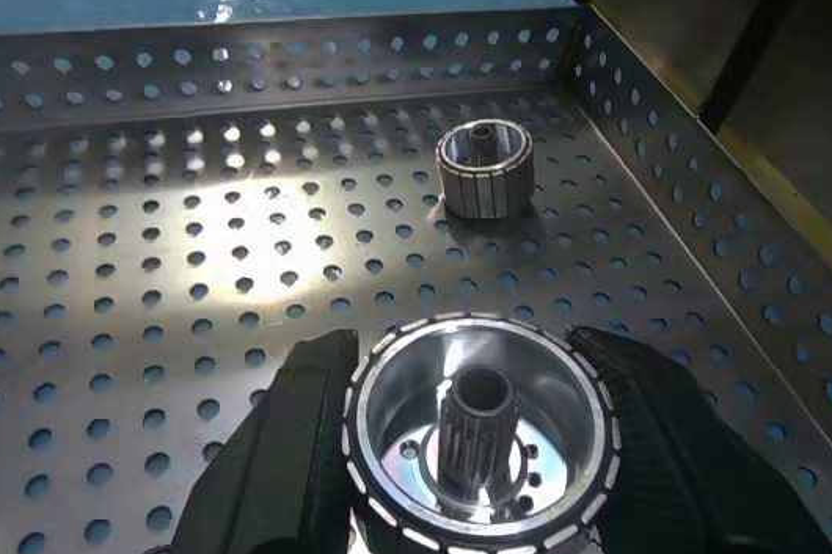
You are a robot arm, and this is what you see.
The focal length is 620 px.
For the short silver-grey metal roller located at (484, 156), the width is 3.2 cm.
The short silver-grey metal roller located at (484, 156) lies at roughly 22.5 cm from the camera.
